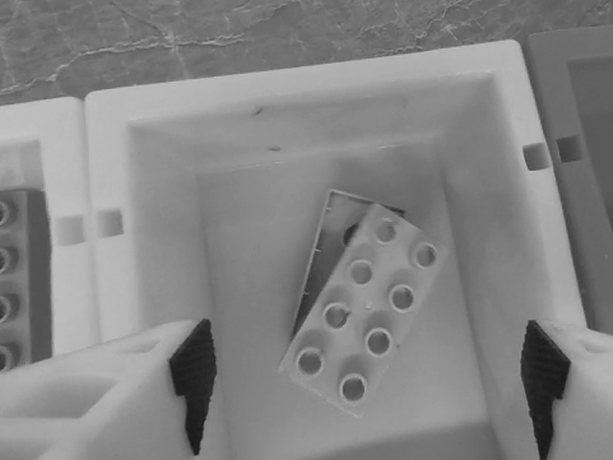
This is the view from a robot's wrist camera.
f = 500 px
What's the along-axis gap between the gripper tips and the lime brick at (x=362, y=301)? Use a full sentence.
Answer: The approach depth from the fingertips to the lime brick at (x=362, y=301) is about 6.1 centimetres.
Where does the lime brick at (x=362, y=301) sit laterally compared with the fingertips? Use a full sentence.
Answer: The lateral move that lines the hand up with the lime brick at (x=362, y=301) is 0.2 centimetres left.
